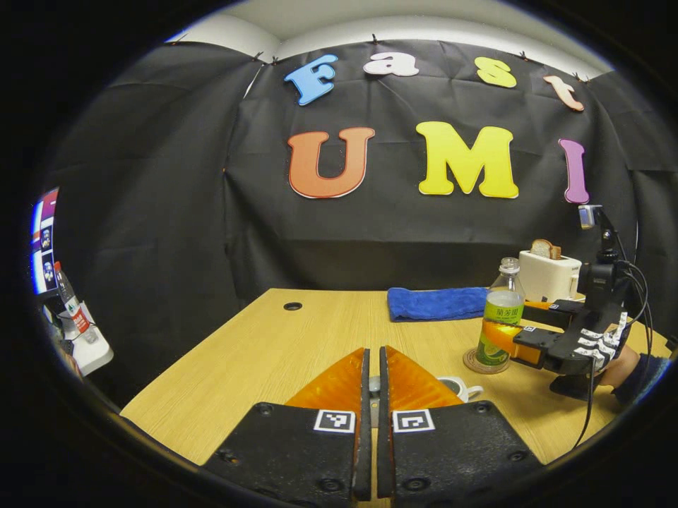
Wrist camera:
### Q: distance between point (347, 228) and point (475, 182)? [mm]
446 millimeters

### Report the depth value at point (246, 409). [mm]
220 millimeters

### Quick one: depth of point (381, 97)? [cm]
63.6 centimeters

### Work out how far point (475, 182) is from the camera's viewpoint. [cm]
57.6 centimeters

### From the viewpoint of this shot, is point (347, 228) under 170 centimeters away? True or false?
True

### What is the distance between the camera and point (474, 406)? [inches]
2.2 inches

